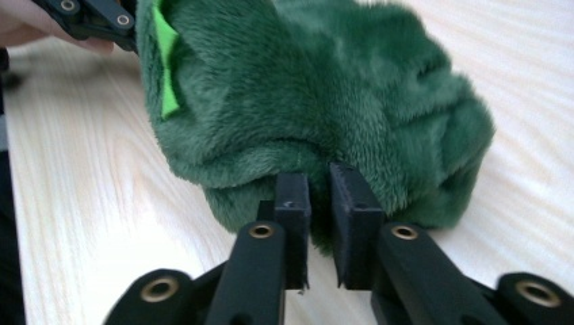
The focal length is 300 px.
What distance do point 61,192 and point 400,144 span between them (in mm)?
193

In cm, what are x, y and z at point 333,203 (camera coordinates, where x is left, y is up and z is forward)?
(-1.4, -1.2, 8.7)

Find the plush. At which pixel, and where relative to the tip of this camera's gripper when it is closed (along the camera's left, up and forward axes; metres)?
(325, 102), offset (-0.004, 0.026, -0.017)

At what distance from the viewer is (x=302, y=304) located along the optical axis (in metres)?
0.12

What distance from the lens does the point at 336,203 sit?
8.4 cm

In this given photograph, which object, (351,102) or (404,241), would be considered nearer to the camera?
(404,241)

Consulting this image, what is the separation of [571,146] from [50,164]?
305mm

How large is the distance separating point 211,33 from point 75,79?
0.21 m

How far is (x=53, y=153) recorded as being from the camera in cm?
19.8

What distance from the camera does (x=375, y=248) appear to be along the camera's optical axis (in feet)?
0.23

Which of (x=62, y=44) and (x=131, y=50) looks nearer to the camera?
(x=131, y=50)

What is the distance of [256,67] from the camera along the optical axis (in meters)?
0.09

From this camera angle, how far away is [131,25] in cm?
14.5

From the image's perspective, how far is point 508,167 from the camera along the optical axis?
148 millimetres

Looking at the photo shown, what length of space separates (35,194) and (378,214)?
20.7 cm

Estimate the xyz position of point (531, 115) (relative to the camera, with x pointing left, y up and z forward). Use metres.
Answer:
(-0.137, 0.026, 0.164)

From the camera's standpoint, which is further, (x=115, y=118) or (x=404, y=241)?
(x=115, y=118)

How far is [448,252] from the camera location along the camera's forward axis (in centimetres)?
12.7
